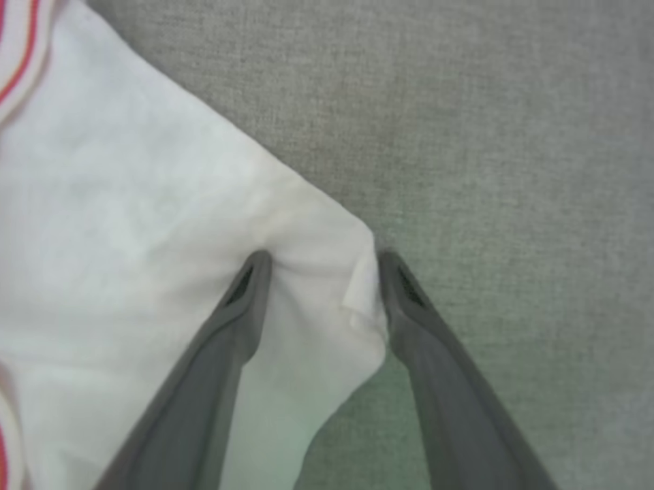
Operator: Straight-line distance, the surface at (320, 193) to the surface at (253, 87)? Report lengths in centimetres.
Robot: 3.5
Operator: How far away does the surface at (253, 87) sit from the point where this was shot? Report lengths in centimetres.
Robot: 9.2
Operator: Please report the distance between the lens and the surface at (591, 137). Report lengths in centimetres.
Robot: 11.0
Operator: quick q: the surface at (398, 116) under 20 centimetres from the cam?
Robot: yes
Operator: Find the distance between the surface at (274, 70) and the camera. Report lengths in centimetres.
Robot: 9.2
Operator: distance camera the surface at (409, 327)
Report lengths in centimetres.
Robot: 7.9
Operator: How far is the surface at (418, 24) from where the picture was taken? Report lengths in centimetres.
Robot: 10.0
